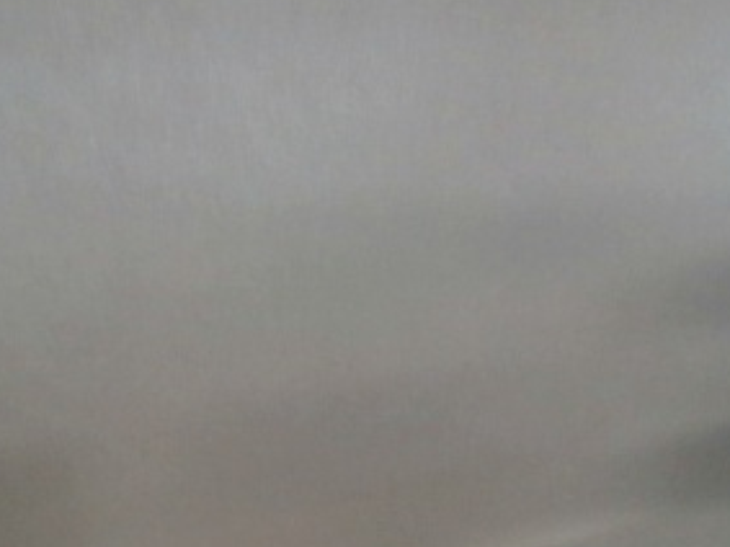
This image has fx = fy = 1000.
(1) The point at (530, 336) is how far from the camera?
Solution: 0.429 m.
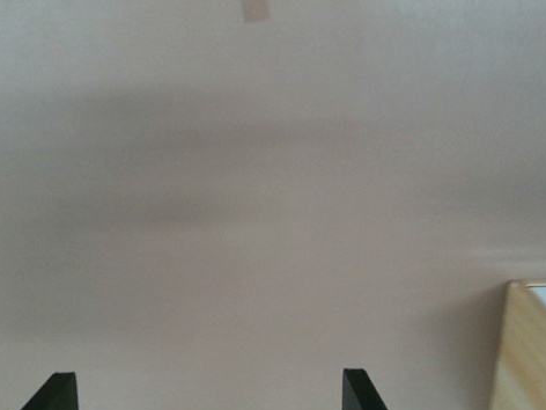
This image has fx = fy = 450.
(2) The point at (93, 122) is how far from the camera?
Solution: 0.446 m.
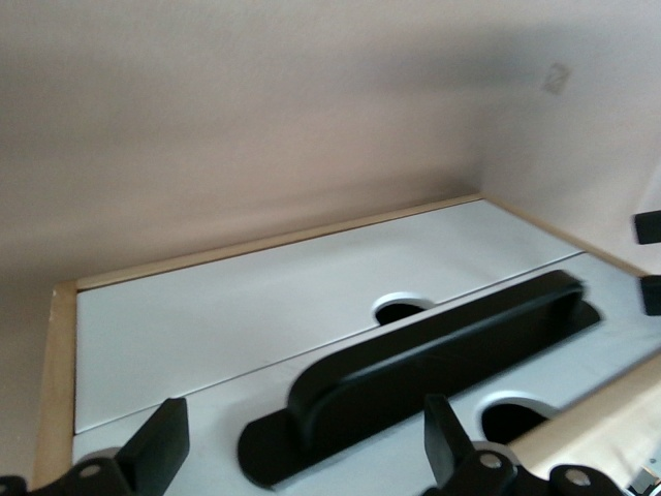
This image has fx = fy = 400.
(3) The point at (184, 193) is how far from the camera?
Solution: 0.244 m.
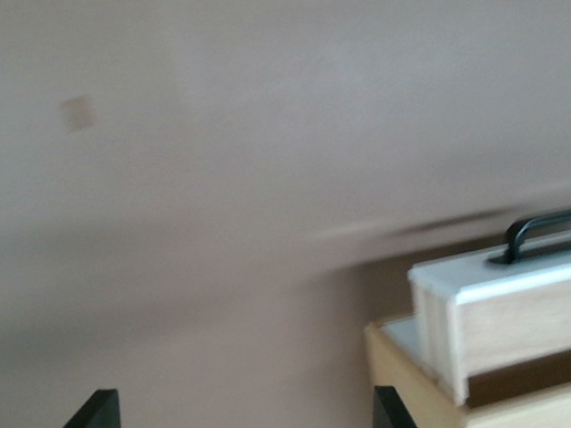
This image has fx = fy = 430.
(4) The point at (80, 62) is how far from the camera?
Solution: 0.415 m.
